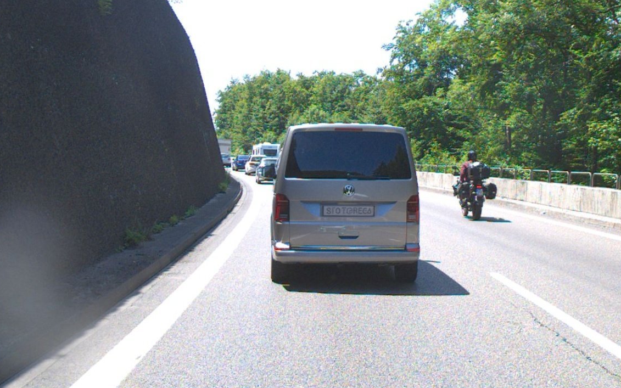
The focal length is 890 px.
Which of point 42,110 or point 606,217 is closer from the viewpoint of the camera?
point 42,110

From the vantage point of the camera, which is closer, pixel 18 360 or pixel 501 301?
pixel 18 360

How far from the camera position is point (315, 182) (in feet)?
33.8

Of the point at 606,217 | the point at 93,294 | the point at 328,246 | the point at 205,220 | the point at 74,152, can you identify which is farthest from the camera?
the point at 606,217

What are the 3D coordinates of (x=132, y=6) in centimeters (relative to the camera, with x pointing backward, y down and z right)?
(-2037, -410, -408)

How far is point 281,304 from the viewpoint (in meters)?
9.53

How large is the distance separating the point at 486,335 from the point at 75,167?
6.30 metres

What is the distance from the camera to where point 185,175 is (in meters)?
22.5

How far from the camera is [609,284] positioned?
11410 mm

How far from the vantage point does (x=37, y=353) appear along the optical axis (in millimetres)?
6879

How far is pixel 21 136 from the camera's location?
1000 cm

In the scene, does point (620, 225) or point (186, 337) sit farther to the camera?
point (620, 225)

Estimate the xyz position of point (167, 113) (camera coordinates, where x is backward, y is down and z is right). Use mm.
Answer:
(-22009, -1894, -3534)

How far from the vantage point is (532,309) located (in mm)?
9295

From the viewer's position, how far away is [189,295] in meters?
10.1

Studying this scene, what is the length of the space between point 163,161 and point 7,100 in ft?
30.5

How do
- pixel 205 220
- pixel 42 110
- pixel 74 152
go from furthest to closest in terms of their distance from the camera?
1. pixel 205 220
2. pixel 74 152
3. pixel 42 110

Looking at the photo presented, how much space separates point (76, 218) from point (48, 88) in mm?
1682

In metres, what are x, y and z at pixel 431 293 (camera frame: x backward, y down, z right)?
(-10.34, 1.11, 1.41)

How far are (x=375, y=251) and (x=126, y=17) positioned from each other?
36.1 feet

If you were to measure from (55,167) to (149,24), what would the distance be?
12.7 m

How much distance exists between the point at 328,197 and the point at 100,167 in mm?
4472

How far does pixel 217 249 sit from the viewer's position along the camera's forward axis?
15.1 m
